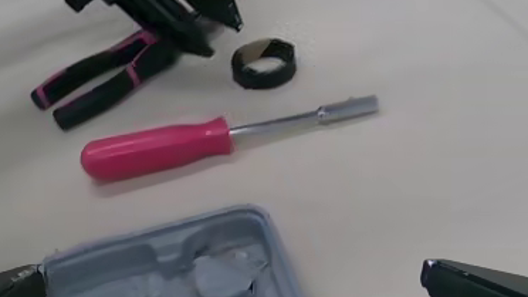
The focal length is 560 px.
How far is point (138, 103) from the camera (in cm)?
39.1
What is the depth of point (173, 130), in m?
0.32
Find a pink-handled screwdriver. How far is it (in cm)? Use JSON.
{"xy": [139, 154], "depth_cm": 32.4}
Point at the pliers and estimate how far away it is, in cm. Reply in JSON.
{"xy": [142, 54], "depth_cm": 38.4}
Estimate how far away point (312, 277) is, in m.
0.27
